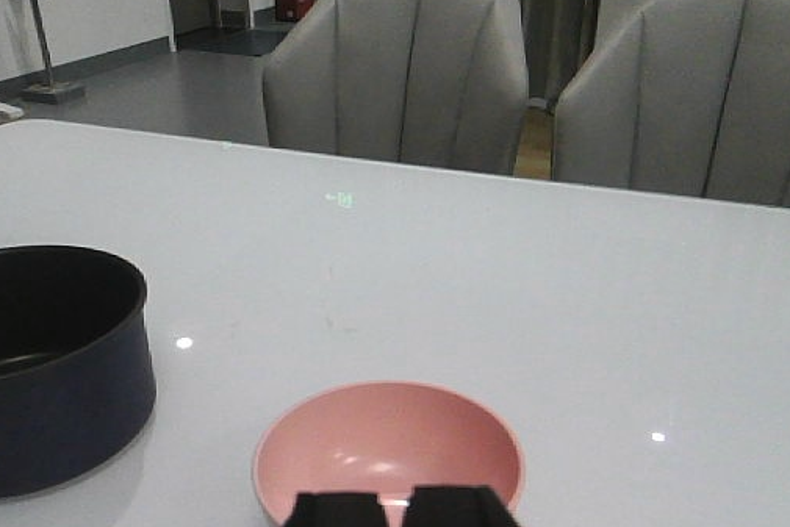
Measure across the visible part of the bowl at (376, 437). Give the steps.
True size ≈ 13.2 cm
Edge pixels: (254, 460), (521, 460)
Size in the image = 521 - 254 = 267 px
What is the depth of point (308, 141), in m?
1.426
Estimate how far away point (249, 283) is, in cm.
67.2
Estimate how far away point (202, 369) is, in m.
0.554
